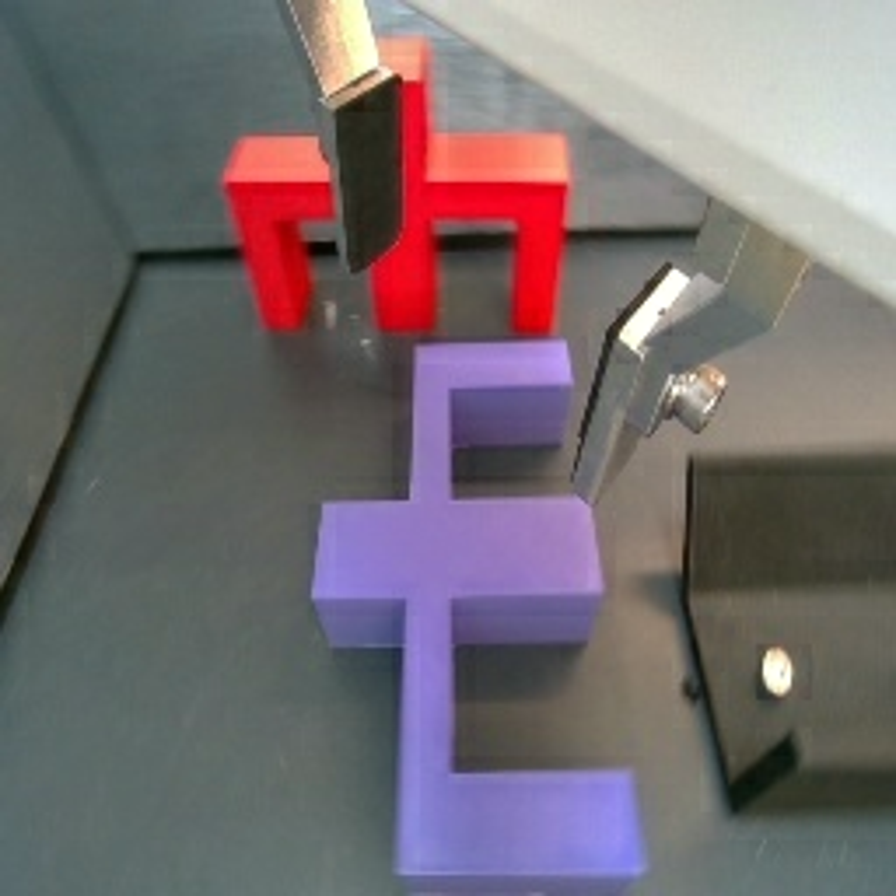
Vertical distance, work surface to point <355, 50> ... 14.7 cm
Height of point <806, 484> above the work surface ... 3.2 cm
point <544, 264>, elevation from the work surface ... 3.3 cm
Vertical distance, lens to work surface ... 19.9 cm
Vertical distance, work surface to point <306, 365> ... 0.0 cm
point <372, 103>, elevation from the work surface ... 13.9 cm
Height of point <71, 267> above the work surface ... 2.7 cm
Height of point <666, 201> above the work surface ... 1.5 cm
